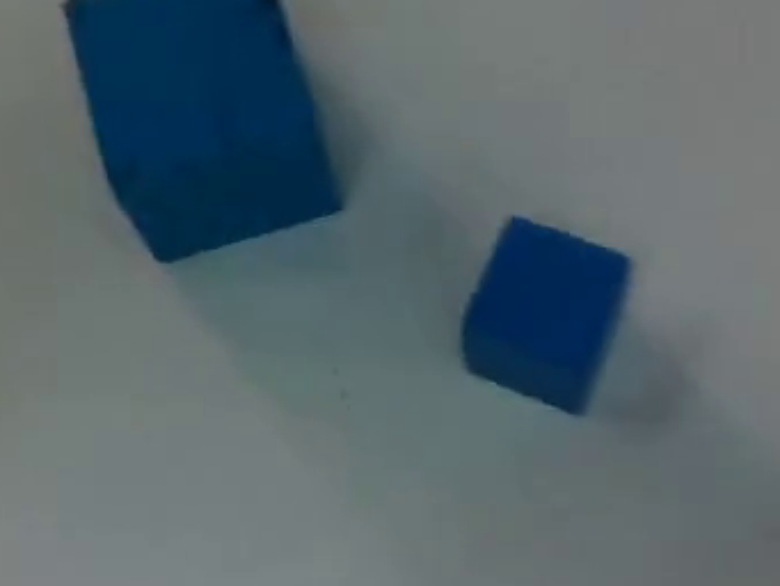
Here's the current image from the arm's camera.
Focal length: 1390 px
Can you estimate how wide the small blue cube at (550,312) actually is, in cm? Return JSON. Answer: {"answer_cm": 3.2}
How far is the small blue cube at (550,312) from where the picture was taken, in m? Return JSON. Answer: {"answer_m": 0.305}
